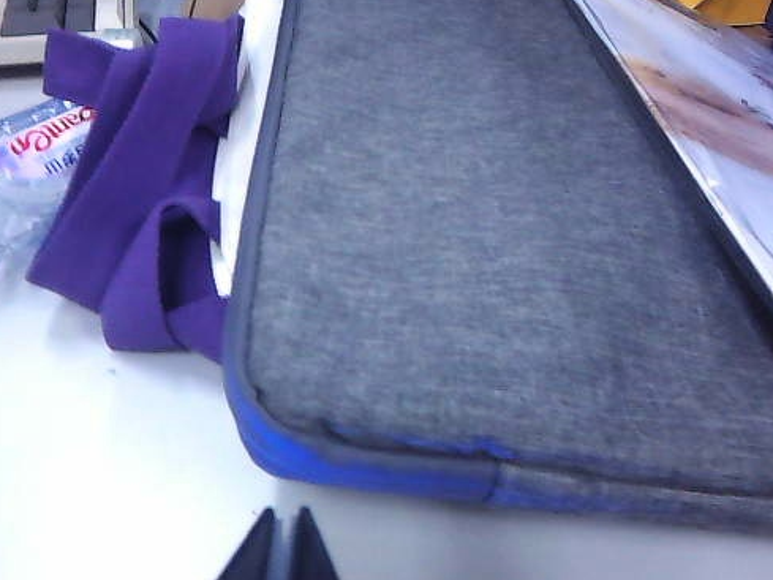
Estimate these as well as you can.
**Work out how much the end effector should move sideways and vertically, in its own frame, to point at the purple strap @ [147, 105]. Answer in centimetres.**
Left by 8.3 centimetres, then down by 3.4 centimetres.

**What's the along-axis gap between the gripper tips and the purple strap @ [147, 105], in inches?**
8.9 inches.

